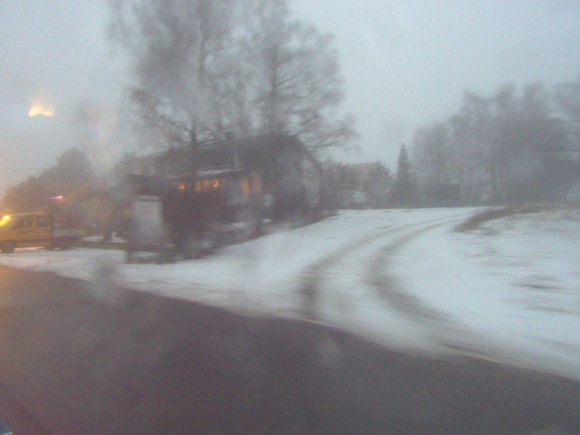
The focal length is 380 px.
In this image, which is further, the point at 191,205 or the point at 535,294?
the point at 191,205

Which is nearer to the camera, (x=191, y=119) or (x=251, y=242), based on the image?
(x=191, y=119)

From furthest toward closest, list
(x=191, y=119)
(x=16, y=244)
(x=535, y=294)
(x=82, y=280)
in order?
1. (x=16, y=244)
2. (x=82, y=280)
3. (x=535, y=294)
4. (x=191, y=119)

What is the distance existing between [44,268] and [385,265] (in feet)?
38.1

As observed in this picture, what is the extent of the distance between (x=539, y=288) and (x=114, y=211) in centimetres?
2354

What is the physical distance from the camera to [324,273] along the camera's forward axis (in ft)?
31.9

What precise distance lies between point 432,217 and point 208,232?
21055 millimetres

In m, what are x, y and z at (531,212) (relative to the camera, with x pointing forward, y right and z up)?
(28.10, 17.46, 0.35)

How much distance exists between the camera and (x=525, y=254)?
435 inches

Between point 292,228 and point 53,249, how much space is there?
51.8 ft

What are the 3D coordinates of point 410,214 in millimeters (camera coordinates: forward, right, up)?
(32162, 10135, 237)

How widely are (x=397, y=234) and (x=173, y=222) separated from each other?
1155cm

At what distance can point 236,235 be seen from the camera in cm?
1515

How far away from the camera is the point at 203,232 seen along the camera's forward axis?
13.0m

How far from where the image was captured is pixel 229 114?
1401mm

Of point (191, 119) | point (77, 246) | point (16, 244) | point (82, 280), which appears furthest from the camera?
point (77, 246)

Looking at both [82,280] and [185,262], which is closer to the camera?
[82,280]

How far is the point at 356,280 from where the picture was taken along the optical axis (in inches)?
351

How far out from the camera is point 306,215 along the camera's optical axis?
26783 millimetres

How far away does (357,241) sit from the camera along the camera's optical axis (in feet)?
54.5

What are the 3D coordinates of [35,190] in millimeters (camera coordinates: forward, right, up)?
(41942, -29392, 3076)

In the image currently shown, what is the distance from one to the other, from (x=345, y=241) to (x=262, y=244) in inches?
146

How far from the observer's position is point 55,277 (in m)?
11.0
